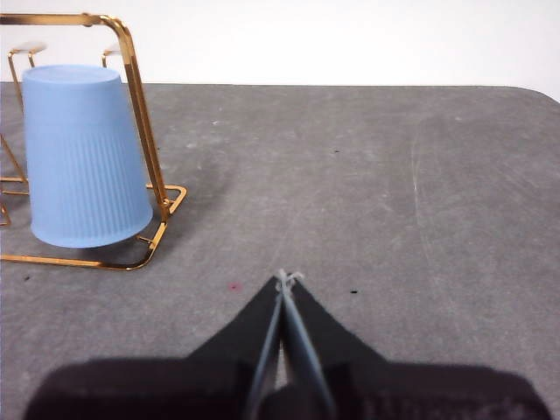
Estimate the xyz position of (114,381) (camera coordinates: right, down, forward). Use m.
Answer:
(-0.023, 0.023, 0.053)

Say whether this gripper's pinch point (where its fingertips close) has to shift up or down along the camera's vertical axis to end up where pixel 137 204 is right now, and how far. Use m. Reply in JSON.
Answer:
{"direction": "up", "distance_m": 0.029}

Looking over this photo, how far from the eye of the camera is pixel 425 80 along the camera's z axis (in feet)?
2.368

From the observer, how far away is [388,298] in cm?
28.6

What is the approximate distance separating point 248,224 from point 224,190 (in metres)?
0.067

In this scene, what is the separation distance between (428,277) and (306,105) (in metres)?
0.405

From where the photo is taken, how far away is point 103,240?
10.66 inches

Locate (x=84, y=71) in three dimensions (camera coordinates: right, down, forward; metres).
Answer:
(-0.129, -0.087, 0.252)

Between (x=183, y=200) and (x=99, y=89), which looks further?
(x=183, y=200)

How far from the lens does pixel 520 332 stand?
10.30 inches

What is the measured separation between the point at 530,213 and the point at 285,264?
245mm

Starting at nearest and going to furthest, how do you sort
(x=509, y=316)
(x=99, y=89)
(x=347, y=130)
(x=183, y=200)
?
(x=99, y=89) → (x=509, y=316) → (x=183, y=200) → (x=347, y=130)

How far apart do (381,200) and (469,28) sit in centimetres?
45.6

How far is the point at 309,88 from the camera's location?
70.9 centimetres

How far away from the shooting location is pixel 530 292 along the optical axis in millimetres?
291

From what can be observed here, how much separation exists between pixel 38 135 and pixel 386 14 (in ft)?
1.962

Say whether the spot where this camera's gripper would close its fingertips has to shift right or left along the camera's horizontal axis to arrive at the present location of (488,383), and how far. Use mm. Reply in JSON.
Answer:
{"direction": "right", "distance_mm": 28}

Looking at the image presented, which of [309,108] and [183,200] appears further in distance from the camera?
[309,108]

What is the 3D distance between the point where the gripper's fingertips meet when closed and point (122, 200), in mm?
180

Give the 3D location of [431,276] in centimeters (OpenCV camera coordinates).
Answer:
(11.2, 5.3, 30.5)

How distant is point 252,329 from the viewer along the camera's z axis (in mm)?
91

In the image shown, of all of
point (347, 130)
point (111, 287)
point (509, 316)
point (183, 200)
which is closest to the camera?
point (509, 316)

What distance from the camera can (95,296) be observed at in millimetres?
287

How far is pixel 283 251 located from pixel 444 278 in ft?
0.421

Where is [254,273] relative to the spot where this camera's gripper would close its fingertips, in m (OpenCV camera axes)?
(-0.026, 0.025, 0.174)

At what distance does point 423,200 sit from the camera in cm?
39.6

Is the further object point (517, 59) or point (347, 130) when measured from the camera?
point (517, 59)
